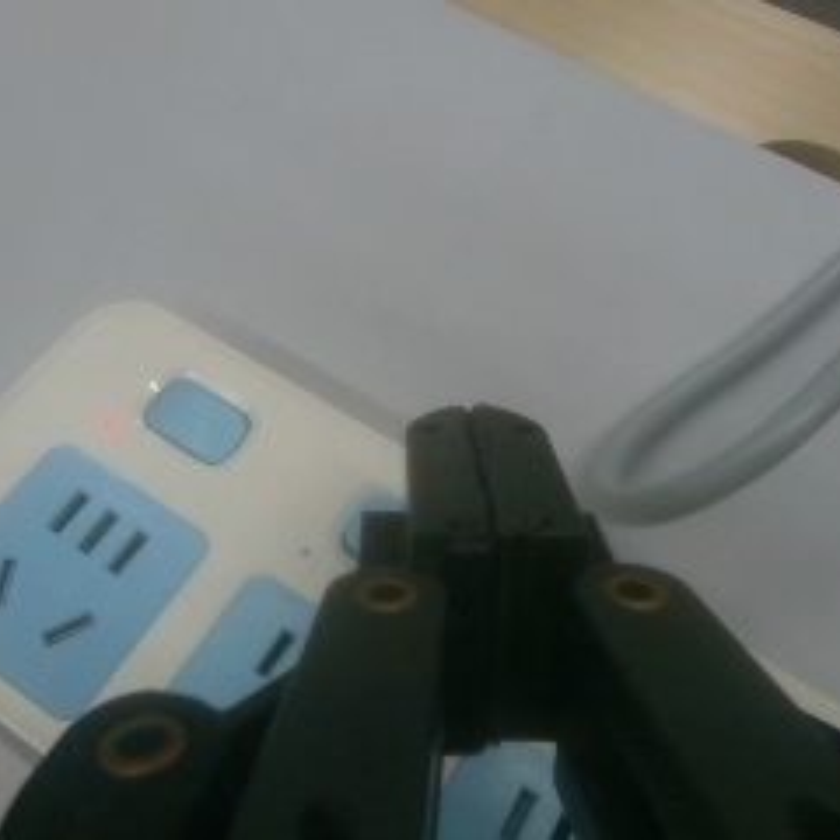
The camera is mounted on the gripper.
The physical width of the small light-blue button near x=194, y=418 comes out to 0.011 meters.
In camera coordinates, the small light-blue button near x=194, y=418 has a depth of 0.135 meters.
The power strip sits 0.122 meters from the camera.
